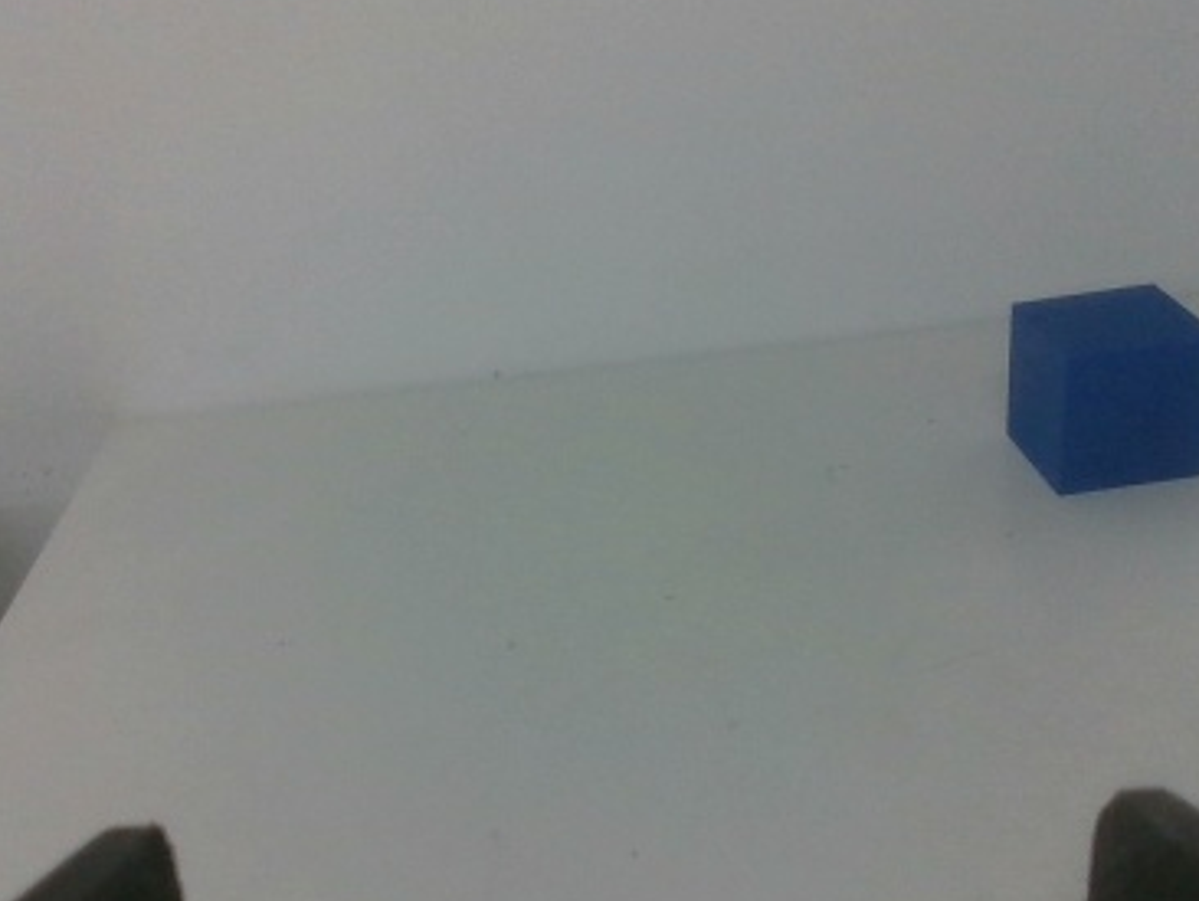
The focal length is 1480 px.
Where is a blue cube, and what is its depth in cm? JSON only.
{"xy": [1115, 355], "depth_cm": 48.1}
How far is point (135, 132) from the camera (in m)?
0.60
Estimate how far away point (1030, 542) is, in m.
0.48
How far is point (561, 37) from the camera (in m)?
0.58
